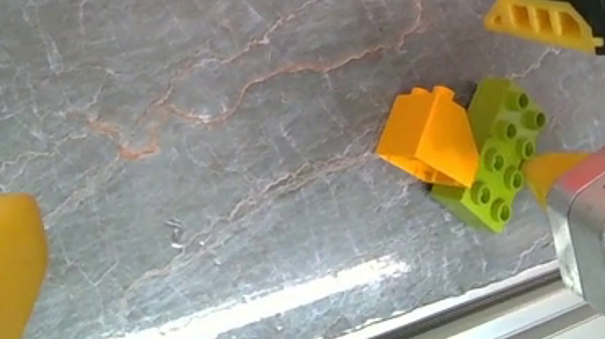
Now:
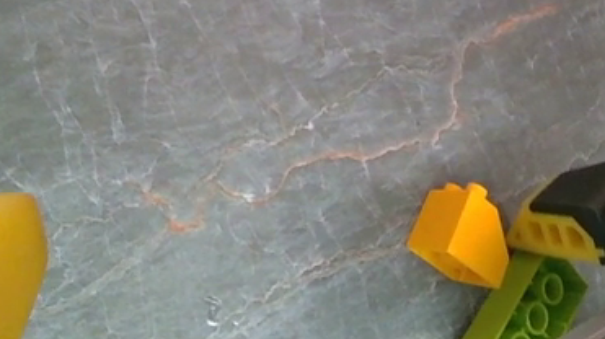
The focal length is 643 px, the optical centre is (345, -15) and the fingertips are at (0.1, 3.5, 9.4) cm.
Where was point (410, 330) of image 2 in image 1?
[383, 233]
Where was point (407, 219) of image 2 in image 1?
[374, 126]
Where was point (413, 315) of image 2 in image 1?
[386, 219]
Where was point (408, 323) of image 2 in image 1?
[381, 227]
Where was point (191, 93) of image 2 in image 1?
[132, 16]
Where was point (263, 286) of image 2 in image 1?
[227, 204]
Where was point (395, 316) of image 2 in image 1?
[367, 222]
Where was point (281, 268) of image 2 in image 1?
[245, 185]
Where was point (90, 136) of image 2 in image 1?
[24, 69]
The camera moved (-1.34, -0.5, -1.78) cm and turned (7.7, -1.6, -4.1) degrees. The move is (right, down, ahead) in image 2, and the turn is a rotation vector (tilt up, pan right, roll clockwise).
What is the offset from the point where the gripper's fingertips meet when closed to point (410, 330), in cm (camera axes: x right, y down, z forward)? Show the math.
Match in image 1: (383, 233)
Lens distortion: small
Without the rotation = (383, 233) rotated by (-7.7, 1.6, 4.1) degrees = (382, 342)
Shift in x = 382 - 410 = -28 px
Pixels from centre = 382 - 345 = 37 px
Depth = (focal length × move right - pixels from centre × move ahead) / shift = (643 × (-1.34) - 37 × (-1.78)) / (-28) = (-861.62 - (-65.86)) / (-28) = -795.76 / (-28) = 28.4 cm
Right of the camera ≈ 2.9 cm
Down from the camera ≈ 15.4 cm
Offset = (right, down, depth) - fingertips = (2.9, 15.4, 28.4) - (0.1, 3.5, 9.4) = (2.8, 11.9, 19.0) cm
Between the fingers? no
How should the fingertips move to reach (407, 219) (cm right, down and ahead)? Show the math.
Match in image 1: (374, 126)
Lens distortion: small
Without the rotation = (374, 126) rotated by (-7.7, 1.6, 4.1) degrees = (380, 223)
Shift in x = 380 - 407 = -27 px
Pixels from centre = 380 - 345 = 35 px
Depth = (focal length × move right - pixels from centre × move ahead) / shift = (643 × (-1.34) - 35 × (-1.78)) / (-27) = (-861.62 - (-62.3)) / (-27) = -799.32 / (-27) = 29.6 cm
Right of the camera = (x - centre x) × depth / focal length = (407 - 345) × 29.6 / 643 = 2.9 cm
Down from the camera = (y - centre y) × depth / focal length = (219 - (-15)) × 29.6 / 643 = 10.8 cm
Offset = (right, down, depth) - fingertips = (2.9, 10.8, 29.6) - (0.1, 3.5, 9.4) = (2.8, 7.3, 20.2) cm
Between the fingers? no
